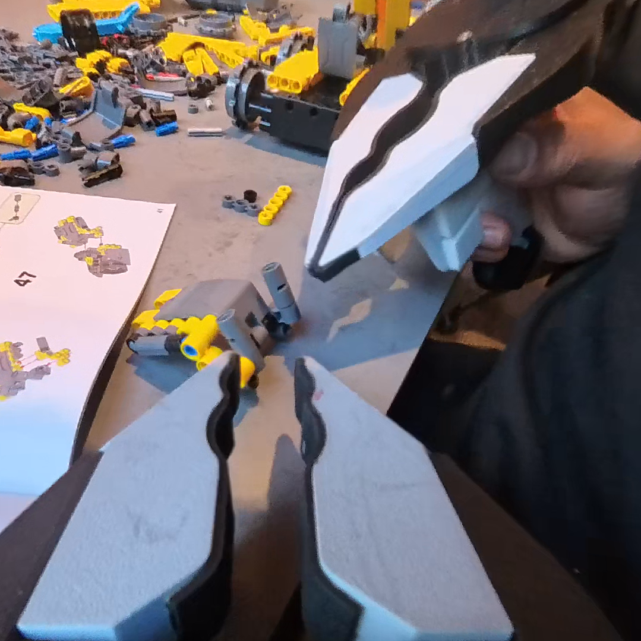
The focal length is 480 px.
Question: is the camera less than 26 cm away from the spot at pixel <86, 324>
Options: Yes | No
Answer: Yes

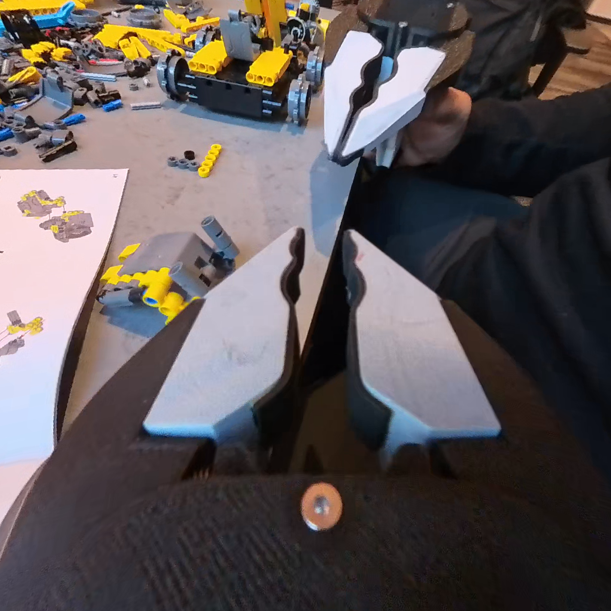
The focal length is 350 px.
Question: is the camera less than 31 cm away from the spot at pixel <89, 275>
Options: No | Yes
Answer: Yes

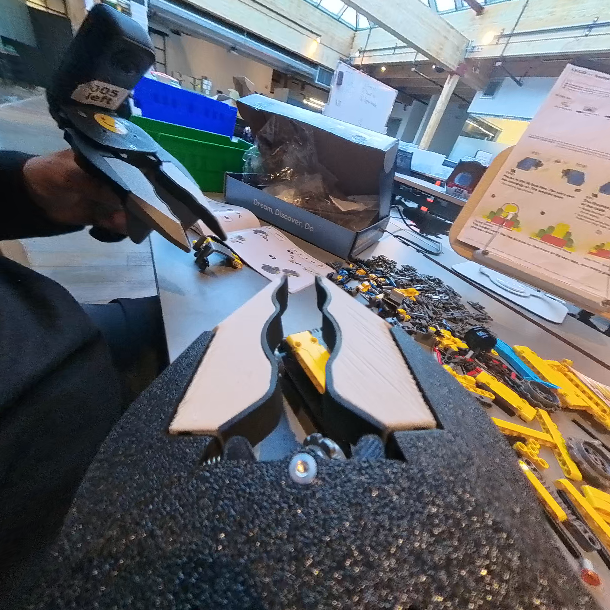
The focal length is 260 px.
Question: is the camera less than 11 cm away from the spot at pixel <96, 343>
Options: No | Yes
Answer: No

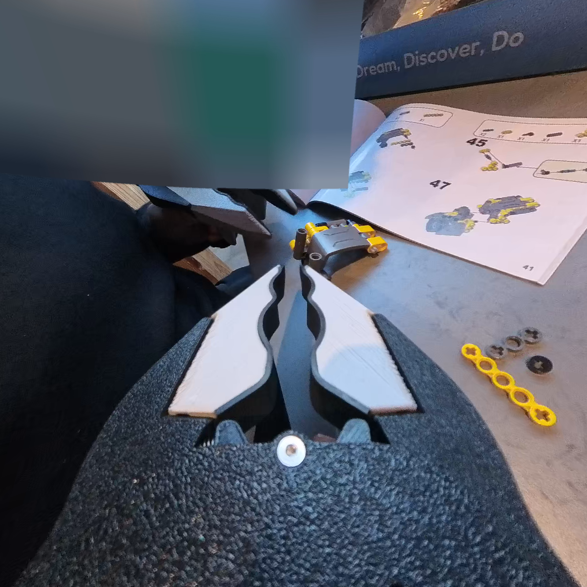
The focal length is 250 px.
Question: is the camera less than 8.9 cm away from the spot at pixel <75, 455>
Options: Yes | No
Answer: No

